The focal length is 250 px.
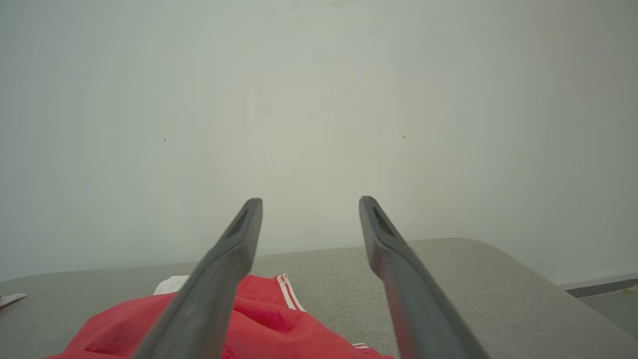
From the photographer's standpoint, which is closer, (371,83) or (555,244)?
(371,83)

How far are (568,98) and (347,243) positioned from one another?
2.197ft

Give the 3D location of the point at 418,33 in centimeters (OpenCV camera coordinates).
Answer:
(21.9, -37.1, 53.9)

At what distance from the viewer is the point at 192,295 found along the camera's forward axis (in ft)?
0.209

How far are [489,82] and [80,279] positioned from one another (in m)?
0.955

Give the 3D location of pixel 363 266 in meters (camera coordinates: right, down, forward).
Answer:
(0.071, 0.116, 0.414)

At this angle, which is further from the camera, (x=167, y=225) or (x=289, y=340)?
(x=167, y=225)

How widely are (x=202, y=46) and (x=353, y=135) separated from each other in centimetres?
39.3

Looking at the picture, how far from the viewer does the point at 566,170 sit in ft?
2.063

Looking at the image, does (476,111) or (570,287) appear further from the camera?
(570,287)

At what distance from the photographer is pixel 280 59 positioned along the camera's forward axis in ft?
1.779

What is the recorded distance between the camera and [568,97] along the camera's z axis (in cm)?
58.4

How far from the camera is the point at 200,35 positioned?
0.524 m

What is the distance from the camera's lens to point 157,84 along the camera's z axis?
1.788ft

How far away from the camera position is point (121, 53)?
0.526 metres

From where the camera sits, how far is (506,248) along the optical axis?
2.220 feet

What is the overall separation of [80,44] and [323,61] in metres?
0.558

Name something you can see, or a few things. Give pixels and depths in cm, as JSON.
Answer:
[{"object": "garment", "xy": [258, 329], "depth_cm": 21.2}]
